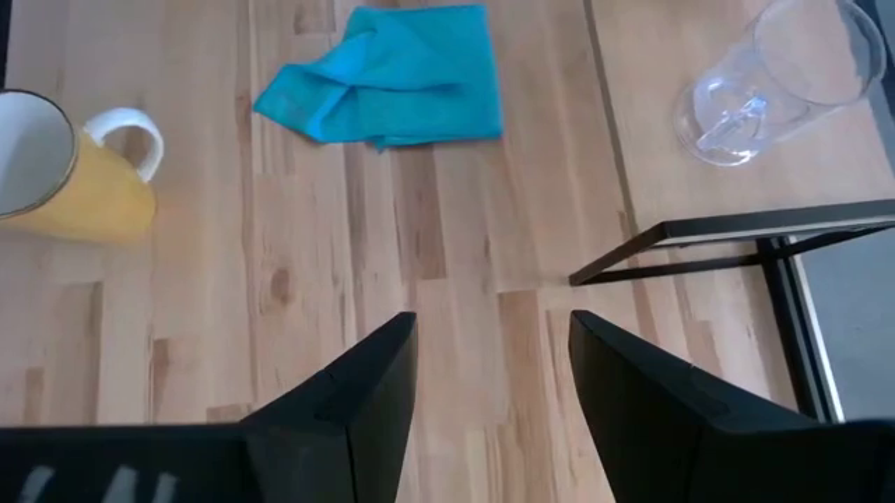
How do I reposition the tool tip sideways and up or down so it's aimed at the pale handle at (x=119, y=118)? Round it. Answer: Left by 26 centimeters, up by 3 centimeters
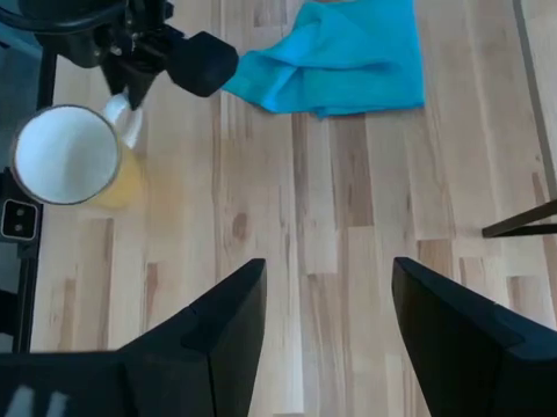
How do I reposition the tool tip sideways and up or down so it's aimed at the teal cloth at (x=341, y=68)? Round it. Answer: Right by 4 centimeters, up by 5 centimeters
